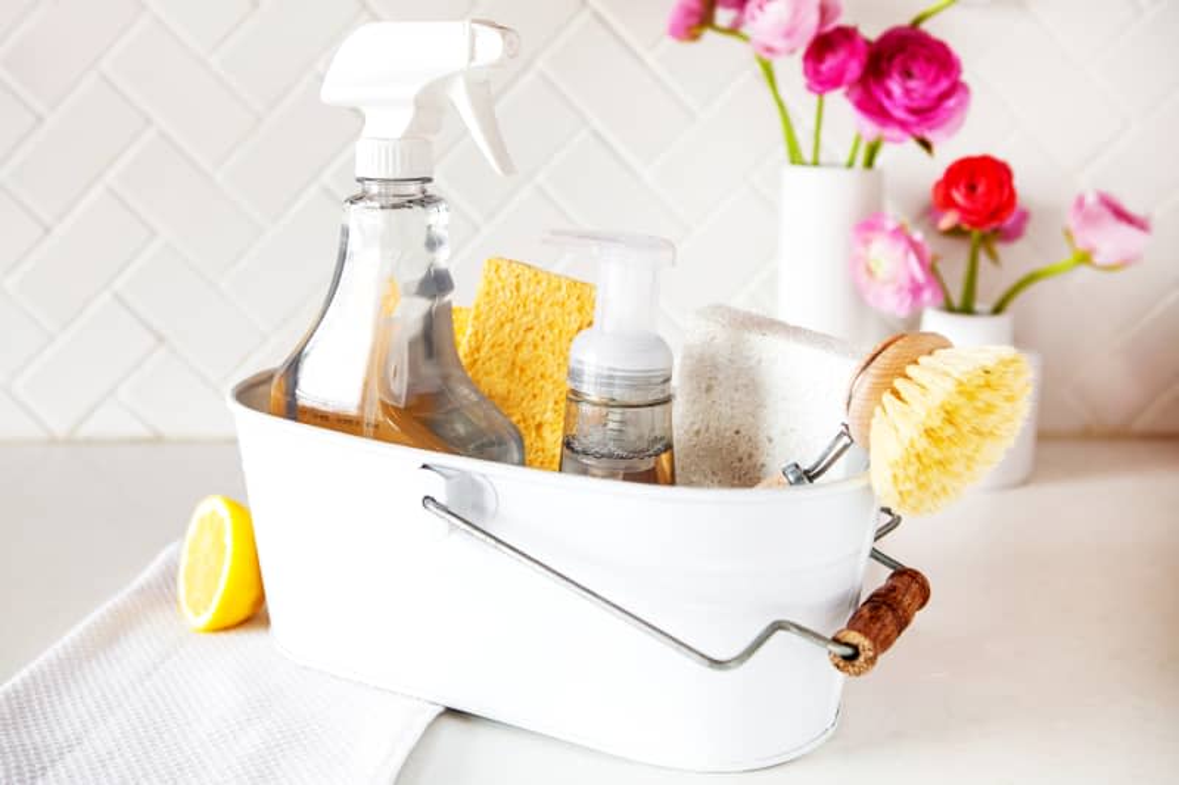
Query: For the yellow sponge seen at (525,348) and the tall white vase seen at (824,249), whose distance to the camera is larger?
Result: The tall white vase.
Query: 10 centimetres wide hole, the yellow sponge seen at (525,348) pass or not
True or false?
Result: True.
Query: i need the depth for the white spray trigger nozzle seen at (419,90)
Result: 82.3 centimetres.
Query: Determine whether the white spray trigger nozzle seen at (419,90) is wider than 4 centimetres. True or false?
Result: True.
Query: Give your best guess for how wide the scrub brush is.
Result: 6.9 centimetres.
Query: Estimate depth: the scrub brush.
Result: 74.6 centimetres.
